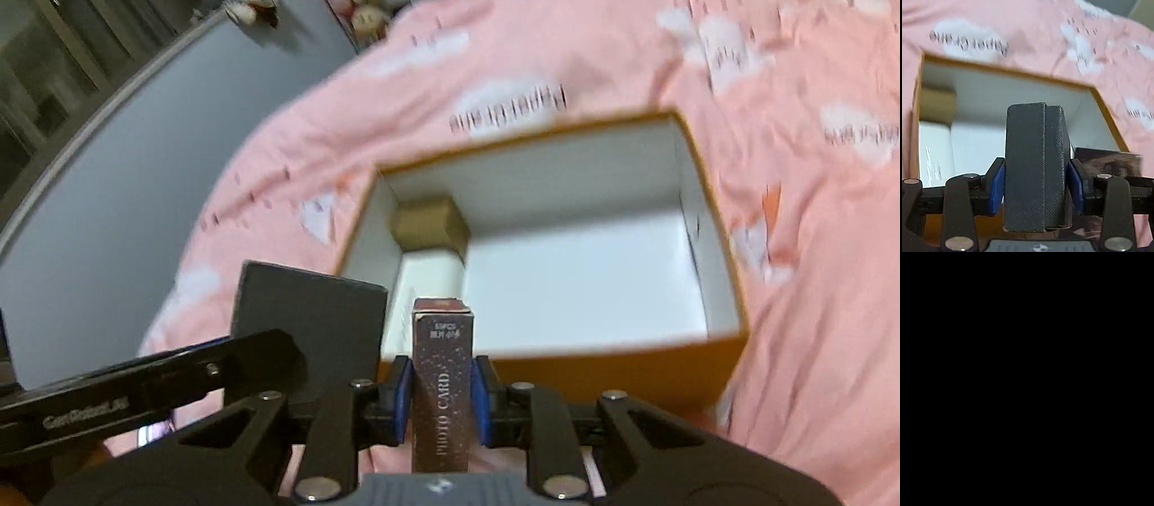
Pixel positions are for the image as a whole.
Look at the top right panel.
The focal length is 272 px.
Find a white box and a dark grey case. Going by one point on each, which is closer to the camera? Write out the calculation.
White box: at (933, 152), depth ≈ 33.5 cm
Dark grey case: at (1033, 163), depth ≈ 13.3 cm
Comparison: 13.3 < 33.5
Closer: dark grey case
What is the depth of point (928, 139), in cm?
34.2
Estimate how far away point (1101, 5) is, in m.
2.136
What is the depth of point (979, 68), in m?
0.375
